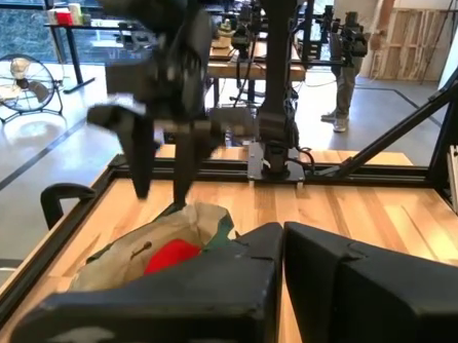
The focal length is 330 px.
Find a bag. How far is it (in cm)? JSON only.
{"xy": [199, 224], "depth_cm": 43.0}
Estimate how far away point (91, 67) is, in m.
4.70
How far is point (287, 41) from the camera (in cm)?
61.5
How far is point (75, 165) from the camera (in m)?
2.59
